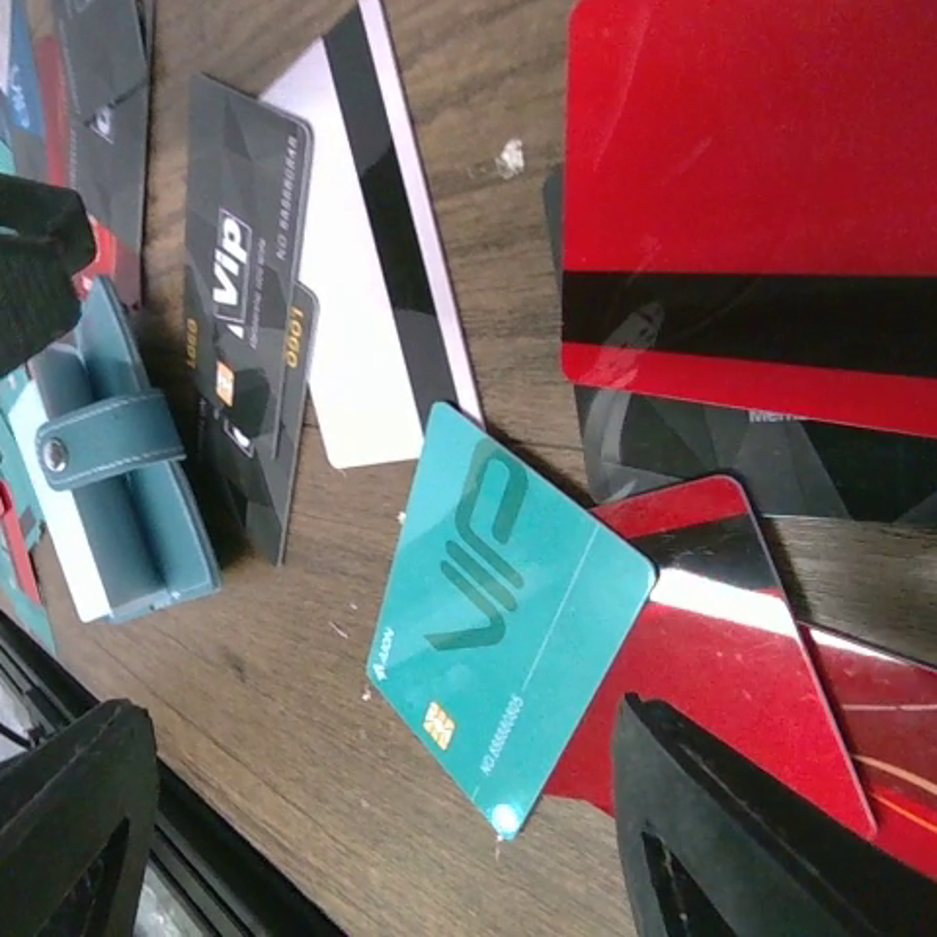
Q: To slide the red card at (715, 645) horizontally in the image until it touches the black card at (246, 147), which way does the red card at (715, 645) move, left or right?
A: left
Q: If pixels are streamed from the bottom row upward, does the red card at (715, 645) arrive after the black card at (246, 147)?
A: no
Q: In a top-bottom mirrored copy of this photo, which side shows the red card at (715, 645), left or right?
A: right
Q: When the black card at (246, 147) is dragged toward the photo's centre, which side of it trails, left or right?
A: left
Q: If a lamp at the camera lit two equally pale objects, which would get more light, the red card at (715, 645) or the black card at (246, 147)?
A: the red card
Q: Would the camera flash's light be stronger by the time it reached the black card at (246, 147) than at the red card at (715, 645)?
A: no
